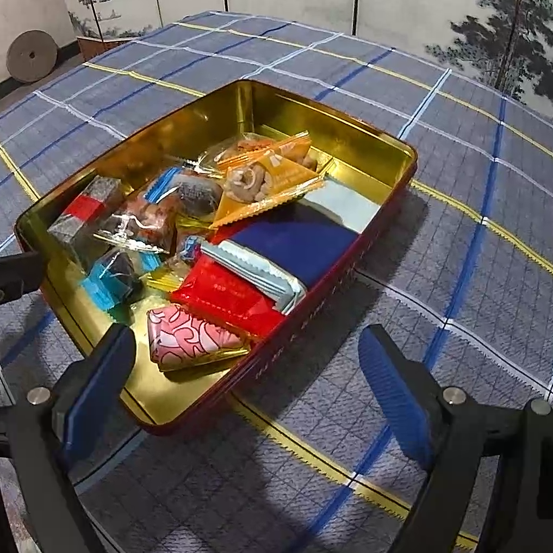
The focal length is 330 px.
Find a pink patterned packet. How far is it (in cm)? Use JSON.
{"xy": [192, 342], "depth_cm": 15.8}
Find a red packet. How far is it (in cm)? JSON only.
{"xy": [230, 298], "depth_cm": 16.3}
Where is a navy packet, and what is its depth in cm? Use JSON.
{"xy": [295, 244], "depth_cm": 17.5}
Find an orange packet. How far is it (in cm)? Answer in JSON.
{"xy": [268, 179], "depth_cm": 18.6}
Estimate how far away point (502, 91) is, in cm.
67.5
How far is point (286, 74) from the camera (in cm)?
39.6
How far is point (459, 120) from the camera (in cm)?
32.2
